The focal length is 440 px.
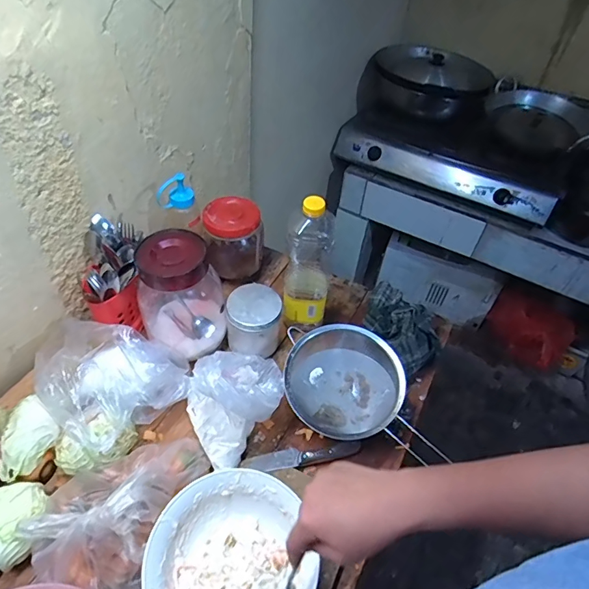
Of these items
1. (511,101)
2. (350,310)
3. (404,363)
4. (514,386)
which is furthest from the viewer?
(514,386)

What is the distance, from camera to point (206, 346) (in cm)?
73.2

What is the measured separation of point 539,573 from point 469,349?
1.617 m

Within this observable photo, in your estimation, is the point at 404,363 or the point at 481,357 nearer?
the point at 404,363

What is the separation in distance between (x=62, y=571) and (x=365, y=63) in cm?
151.7

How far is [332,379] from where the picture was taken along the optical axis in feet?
2.365

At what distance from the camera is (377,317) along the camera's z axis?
2.648 ft

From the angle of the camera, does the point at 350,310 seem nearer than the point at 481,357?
Yes

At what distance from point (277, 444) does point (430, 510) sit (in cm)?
31.5

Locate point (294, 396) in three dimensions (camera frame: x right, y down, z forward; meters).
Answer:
(0.000, 0.148, 0.644)

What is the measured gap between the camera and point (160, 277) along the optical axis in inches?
24.35

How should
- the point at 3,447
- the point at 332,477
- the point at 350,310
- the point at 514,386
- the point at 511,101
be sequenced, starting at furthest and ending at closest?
the point at 514,386 → the point at 511,101 → the point at 350,310 → the point at 3,447 → the point at 332,477

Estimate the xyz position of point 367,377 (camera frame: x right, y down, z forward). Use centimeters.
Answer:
(11.6, 13.2, 70.6)

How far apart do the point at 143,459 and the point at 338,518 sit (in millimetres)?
286

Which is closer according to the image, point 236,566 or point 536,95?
point 236,566

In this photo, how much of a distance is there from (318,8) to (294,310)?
1.021 metres

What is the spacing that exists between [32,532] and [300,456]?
33.2 cm

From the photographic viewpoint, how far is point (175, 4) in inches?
27.55

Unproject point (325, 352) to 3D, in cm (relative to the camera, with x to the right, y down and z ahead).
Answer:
(5.0, 9.4, 71.4)

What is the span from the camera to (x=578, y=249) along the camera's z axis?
1335 mm

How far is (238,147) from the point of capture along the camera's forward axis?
1037 mm

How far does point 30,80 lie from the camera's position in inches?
21.77

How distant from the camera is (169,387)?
0.637 meters
